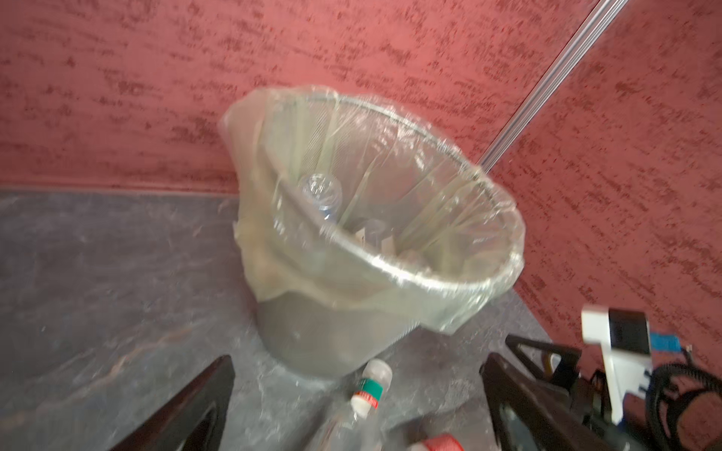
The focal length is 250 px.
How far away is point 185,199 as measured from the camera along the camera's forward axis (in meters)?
0.47

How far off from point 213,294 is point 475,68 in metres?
0.65

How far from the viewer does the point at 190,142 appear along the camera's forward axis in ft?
1.45

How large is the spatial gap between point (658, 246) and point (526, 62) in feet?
1.49

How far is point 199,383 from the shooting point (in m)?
0.08

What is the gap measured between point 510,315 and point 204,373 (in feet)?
2.27

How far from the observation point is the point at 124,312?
32.8 cm

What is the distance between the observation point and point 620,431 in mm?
229

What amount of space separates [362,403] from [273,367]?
0.425 ft

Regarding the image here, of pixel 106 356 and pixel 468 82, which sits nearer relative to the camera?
pixel 106 356

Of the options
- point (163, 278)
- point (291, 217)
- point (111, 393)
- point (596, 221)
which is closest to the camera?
point (291, 217)

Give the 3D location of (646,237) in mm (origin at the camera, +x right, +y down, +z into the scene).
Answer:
(591, 26, 518)

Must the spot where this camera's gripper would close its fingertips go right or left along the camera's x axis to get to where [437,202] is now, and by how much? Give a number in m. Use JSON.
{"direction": "right", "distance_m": 0.112}

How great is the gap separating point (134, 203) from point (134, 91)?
0.554 ft

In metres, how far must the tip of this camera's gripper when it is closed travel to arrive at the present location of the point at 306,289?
0.10

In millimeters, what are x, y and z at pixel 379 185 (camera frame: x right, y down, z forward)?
(34, -56, 399)

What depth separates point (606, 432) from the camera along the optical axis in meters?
0.23

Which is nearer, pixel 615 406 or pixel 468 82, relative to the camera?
pixel 615 406

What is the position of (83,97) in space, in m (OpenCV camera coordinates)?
(-0.379, -0.162, 0.349)

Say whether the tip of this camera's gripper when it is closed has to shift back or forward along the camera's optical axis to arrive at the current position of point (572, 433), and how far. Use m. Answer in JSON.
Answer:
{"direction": "back", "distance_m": 0.034}

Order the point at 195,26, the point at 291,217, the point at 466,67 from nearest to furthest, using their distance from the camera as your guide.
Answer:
the point at 291,217
the point at 195,26
the point at 466,67

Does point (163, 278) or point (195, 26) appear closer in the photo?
point (195, 26)

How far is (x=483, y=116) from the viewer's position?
0.67 meters

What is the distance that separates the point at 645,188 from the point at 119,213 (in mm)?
981

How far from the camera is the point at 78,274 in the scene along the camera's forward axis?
0.33 m

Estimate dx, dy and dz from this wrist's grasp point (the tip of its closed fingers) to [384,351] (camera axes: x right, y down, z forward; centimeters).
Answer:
(4.5, 15.1, 33.5)

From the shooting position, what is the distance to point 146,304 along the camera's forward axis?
1.123 ft
